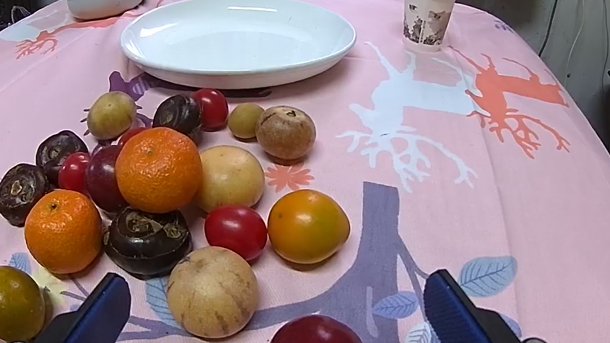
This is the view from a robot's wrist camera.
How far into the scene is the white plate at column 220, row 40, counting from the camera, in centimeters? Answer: The depth is 39.0 cm.
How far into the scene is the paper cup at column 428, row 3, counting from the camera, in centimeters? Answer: The depth is 36.0 cm.
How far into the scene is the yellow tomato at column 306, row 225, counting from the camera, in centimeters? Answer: The depth is 16.9 cm.
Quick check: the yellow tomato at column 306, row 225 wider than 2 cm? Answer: Yes.
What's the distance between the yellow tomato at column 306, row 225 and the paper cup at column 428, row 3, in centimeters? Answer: Around 33.9 cm, point to point.
